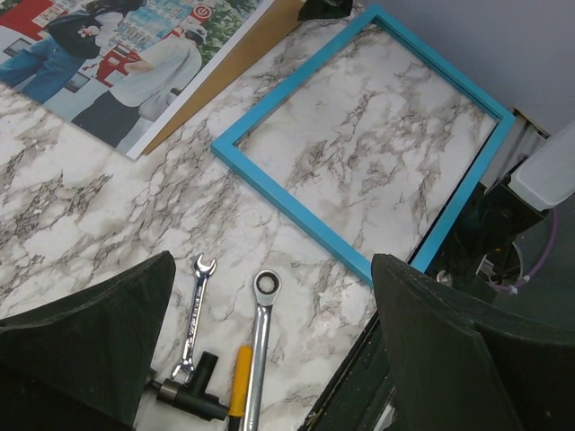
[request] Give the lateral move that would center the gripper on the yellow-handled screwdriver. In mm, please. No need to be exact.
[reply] left by 46 millimetres
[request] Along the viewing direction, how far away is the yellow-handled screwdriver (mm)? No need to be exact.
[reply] 405 millimetres
